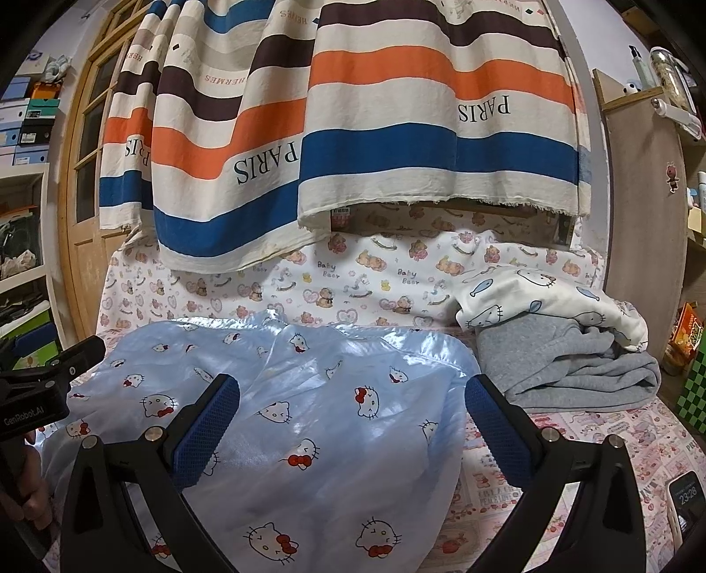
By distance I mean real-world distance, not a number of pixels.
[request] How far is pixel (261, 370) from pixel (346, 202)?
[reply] Pixel (261, 370) and pixel (346, 202) are 23.2 cm apart.
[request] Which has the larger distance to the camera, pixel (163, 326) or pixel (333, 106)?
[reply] Out of pixel (163, 326) and pixel (333, 106), the one further from the camera is pixel (163, 326).
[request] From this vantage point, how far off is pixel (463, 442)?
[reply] From the lens, pixel (463, 442) is about 16.9 cm away.
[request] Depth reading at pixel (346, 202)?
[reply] The camera sees pixel (346, 202) at a depth of 33.8 cm.
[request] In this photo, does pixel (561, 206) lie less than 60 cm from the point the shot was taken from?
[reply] yes
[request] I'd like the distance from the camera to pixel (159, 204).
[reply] The distance between the lens and pixel (159, 204) is 33.6 cm.
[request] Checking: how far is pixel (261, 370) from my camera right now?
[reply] Pixel (261, 370) sits 28.0 cm from the camera.
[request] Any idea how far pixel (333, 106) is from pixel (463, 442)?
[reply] As the crow flies, pixel (333, 106) to pixel (463, 442) is 39.6 cm.
